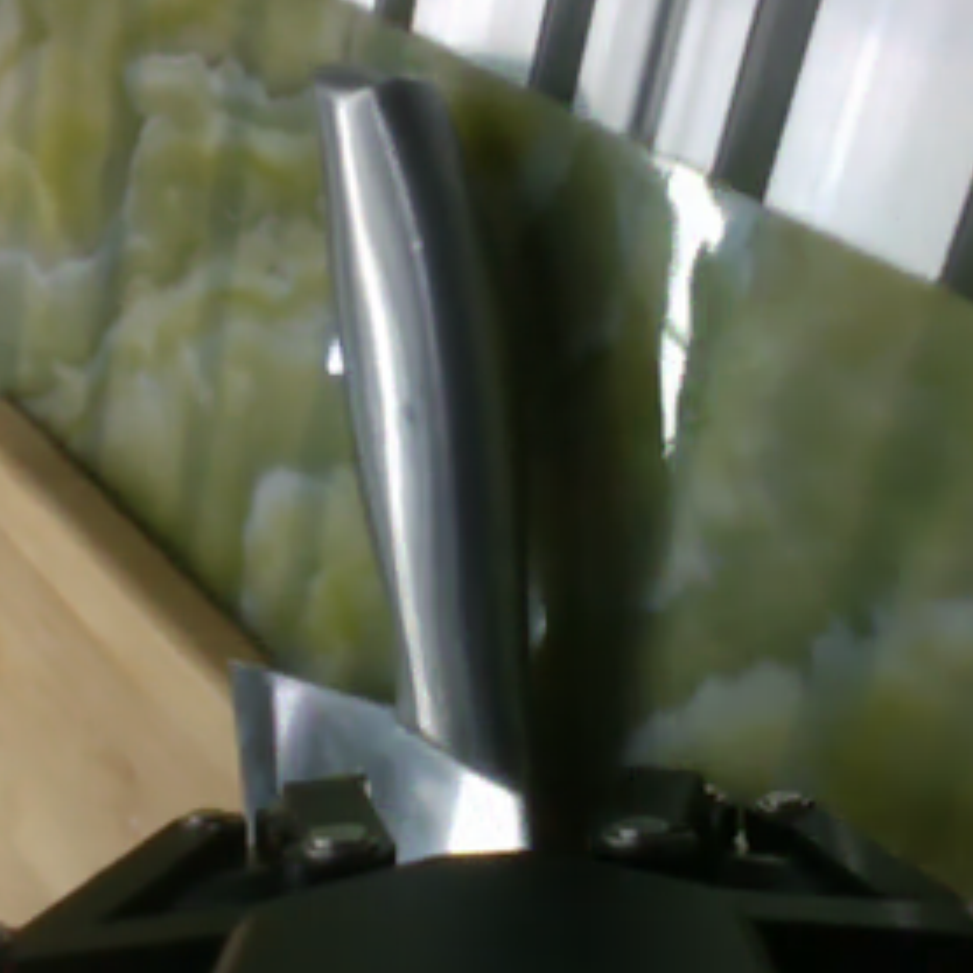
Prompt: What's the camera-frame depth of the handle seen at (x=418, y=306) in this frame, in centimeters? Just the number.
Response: 24.8

